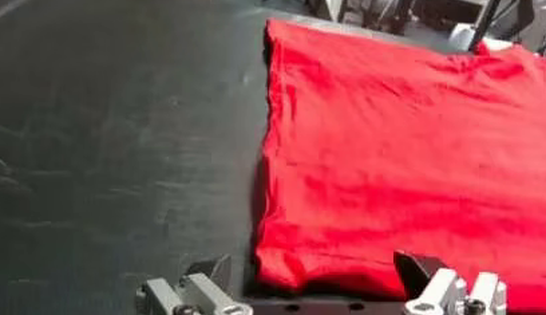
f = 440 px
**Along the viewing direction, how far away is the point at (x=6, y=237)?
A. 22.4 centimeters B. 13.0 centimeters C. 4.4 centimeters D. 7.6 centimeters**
A. 22.4 centimeters

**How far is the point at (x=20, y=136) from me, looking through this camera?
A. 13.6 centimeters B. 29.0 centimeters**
B. 29.0 centimeters

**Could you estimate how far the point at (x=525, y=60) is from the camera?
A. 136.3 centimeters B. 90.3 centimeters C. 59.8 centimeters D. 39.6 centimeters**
C. 59.8 centimeters

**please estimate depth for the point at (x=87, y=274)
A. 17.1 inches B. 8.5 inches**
B. 8.5 inches

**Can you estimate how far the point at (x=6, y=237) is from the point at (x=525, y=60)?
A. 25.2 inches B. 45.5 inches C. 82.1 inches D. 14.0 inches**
A. 25.2 inches

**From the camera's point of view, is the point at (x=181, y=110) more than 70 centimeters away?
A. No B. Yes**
A. No

